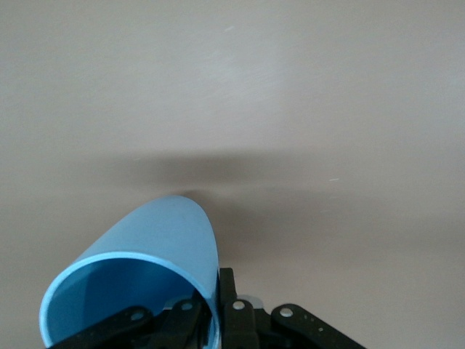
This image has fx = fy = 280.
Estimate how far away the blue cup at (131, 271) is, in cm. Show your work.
Actual size: about 6.9 cm
Opposite edges: (62, 271), (217, 272)
Size in pixels = sqrt((217 - 62)^2 + (272 - 271)^2) = 155 px
Distance from the camera = focal length * actual size / size in pixels = 280 * 6.9 / 155 = 12.5 cm
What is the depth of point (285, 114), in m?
0.259
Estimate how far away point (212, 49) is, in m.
0.241
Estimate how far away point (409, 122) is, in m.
0.268
